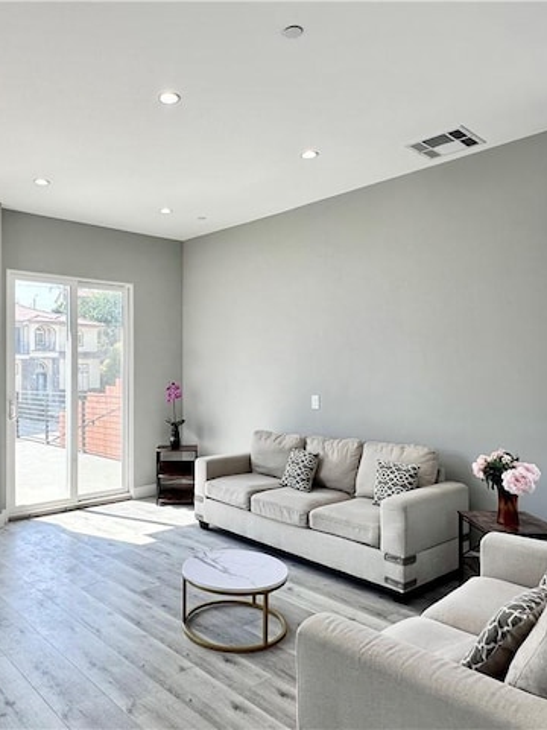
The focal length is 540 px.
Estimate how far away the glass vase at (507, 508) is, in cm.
311.9
